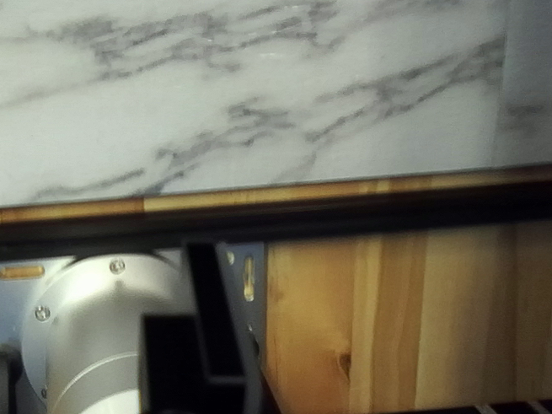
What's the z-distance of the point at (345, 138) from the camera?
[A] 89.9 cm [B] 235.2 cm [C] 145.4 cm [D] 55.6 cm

[D]

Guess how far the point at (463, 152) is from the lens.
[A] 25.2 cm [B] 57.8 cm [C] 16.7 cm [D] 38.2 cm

[B]

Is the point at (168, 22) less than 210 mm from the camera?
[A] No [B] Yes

[A]

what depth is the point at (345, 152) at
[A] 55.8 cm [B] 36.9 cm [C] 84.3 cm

[A]

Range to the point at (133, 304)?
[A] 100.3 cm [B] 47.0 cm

[B]

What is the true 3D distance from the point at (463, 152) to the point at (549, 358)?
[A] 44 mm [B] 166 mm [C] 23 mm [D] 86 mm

[B]

